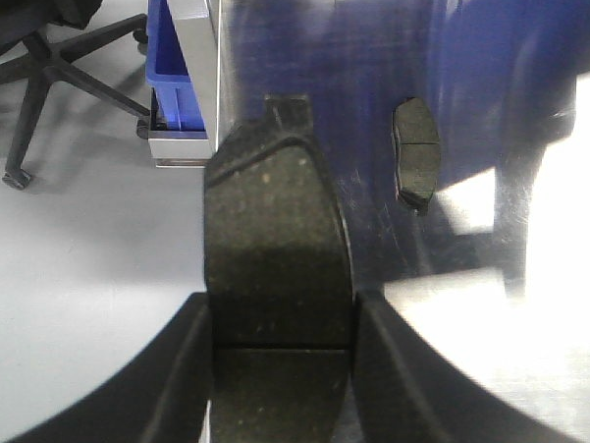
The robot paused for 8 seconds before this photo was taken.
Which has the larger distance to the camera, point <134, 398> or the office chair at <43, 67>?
The office chair at <43, 67>
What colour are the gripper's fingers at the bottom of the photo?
Black
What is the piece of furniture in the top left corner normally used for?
It is normally used for sitting on, often at a desk.
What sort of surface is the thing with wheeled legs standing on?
A plain grey floor
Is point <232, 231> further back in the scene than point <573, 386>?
No
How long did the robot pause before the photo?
8 seconds
